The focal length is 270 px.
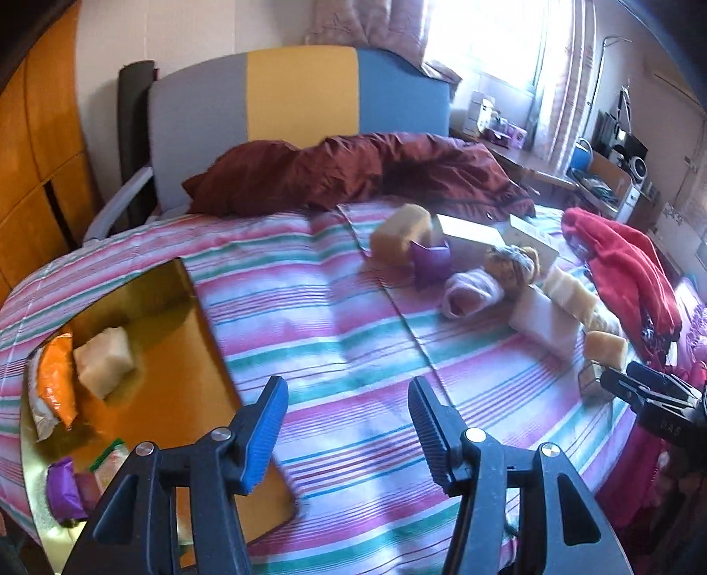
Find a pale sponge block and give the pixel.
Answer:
(104,361)

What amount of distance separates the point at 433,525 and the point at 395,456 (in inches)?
2.62

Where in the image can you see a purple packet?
[64, 487]

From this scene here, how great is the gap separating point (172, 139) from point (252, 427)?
1025 millimetres

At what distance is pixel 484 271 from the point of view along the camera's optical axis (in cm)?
28.4

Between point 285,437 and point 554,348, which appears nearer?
point 285,437

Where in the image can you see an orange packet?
[55,381]

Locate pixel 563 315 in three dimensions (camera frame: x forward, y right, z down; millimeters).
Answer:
(253, 262, 7)

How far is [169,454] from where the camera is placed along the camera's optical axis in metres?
0.063

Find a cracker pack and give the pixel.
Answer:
(108, 460)

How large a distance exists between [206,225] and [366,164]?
271mm

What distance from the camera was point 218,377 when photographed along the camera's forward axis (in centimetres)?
22.4

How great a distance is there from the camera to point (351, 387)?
0.225 metres

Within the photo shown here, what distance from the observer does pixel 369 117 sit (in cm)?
77.6

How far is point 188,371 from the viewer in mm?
224

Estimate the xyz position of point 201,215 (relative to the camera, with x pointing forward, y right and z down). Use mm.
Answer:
(397, -249, -160)

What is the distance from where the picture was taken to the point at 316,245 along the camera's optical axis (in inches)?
14.25

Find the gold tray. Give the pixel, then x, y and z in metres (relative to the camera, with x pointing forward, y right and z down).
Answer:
(171, 354), at (0.234, -0.180, 0.046)

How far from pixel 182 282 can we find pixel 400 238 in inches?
9.98

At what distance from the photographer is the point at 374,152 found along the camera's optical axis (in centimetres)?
38.1

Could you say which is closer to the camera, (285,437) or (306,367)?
(285,437)

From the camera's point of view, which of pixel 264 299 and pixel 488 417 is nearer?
pixel 488 417
